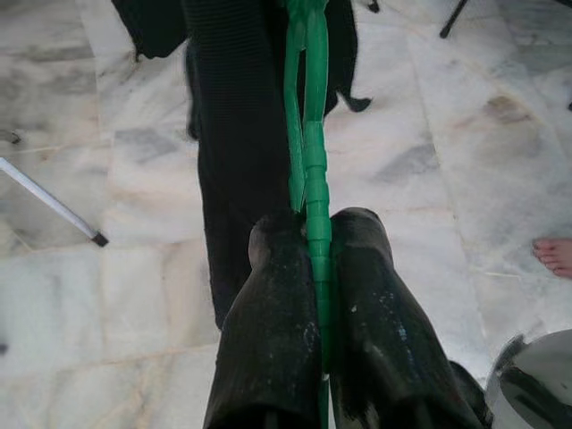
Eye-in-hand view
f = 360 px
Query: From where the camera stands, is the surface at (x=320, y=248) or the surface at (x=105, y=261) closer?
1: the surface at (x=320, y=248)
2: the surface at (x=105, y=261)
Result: 1
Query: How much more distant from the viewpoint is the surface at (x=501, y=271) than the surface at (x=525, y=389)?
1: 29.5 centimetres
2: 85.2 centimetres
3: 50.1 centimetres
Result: 3
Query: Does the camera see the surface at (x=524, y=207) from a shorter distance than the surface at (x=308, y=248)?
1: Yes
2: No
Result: 2
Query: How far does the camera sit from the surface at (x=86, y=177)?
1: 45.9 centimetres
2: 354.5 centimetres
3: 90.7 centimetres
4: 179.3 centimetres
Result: 3
